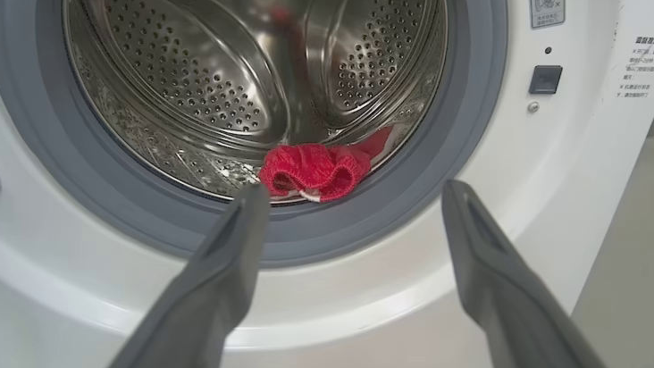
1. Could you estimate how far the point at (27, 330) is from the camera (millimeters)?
Looks like 363 millimeters.
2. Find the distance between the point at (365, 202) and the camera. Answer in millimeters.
Looks like 376 millimeters.
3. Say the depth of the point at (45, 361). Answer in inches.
About 15.2 inches.
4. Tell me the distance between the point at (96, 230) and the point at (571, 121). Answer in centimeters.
Roughly 36.7 centimeters in a straight line.
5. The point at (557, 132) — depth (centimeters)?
I'd say 33.3 centimeters.
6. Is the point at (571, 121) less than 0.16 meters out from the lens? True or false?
false
